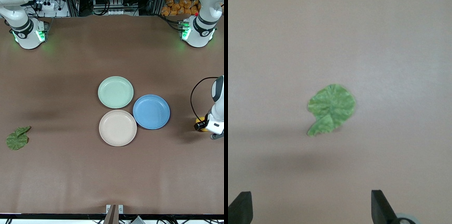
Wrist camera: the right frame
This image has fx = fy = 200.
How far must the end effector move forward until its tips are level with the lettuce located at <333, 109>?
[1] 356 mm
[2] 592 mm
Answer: 1
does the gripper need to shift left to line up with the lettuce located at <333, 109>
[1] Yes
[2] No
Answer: 2
